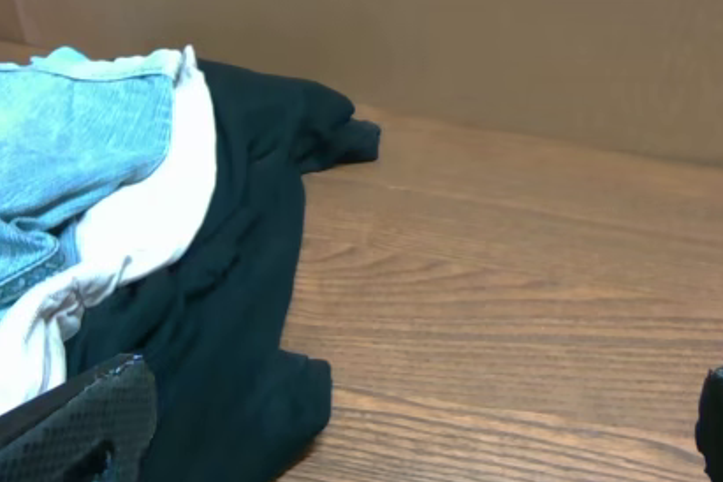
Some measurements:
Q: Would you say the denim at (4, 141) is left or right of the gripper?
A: left
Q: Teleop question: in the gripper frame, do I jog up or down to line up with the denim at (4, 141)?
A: down
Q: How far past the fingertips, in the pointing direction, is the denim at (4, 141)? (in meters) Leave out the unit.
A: 0.249
